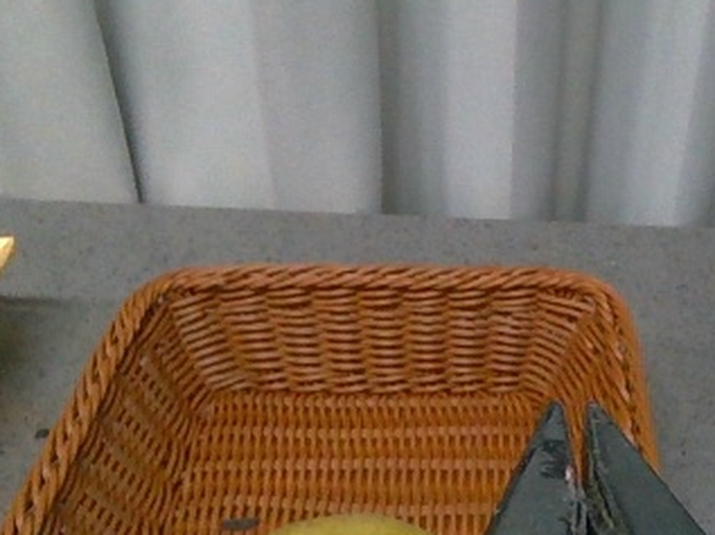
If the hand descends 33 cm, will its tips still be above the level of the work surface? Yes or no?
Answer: no
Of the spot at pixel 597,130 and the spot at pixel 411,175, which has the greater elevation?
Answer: It's the spot at pixel 597,130.
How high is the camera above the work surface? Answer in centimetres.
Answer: The camera is at 33.2 cm.
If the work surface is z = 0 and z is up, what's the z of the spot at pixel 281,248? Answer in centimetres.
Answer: Its height is 0.0 cm.
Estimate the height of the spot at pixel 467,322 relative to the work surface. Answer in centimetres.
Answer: It's 5.0 cm up.
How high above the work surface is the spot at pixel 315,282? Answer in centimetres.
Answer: Its height is 7.0 cm.
